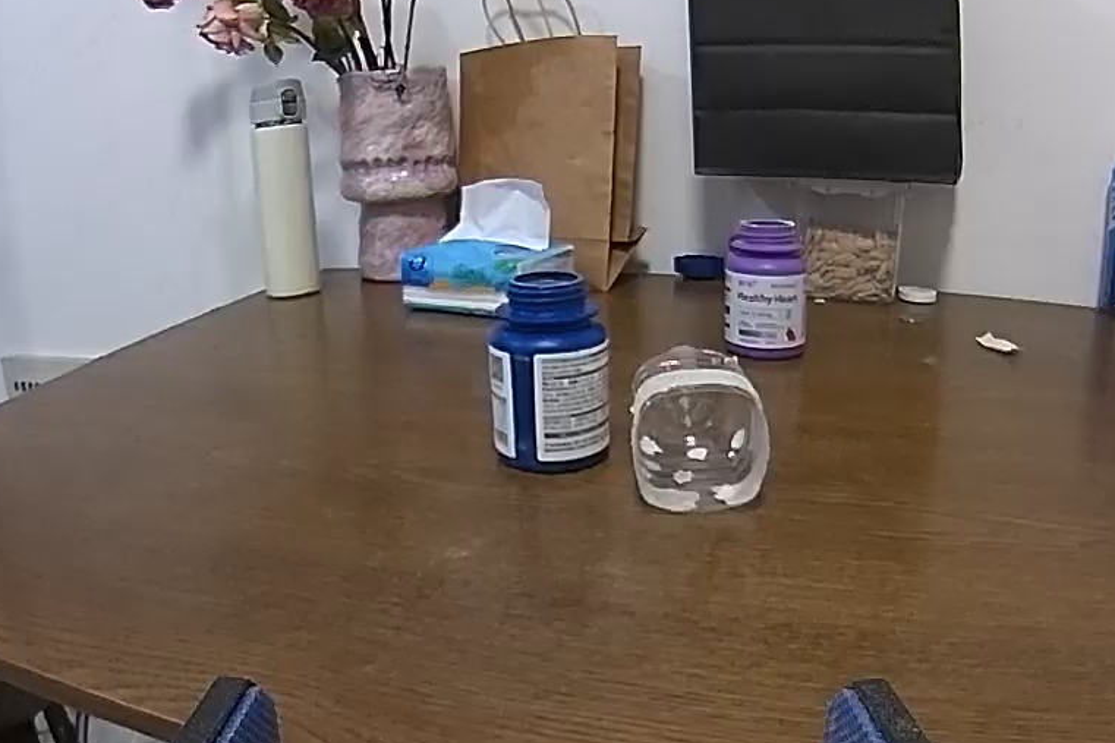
Would panning the wrist camera slightly right bring the purple jar nearer the image centre?
yes
A person stands opposite the camera, facing it. Is 'reach left from the purple jar' the right advice for getting the blue cup-like bottle near (553, 412)?
no
Sorting the purple jar and the blue cup-like bottle near (553, 412) by pixel row counted from the top, smallest first, which ends up first in the list: the blue cup-like bottle near (553, 412) or the purple jar?
the purple jar
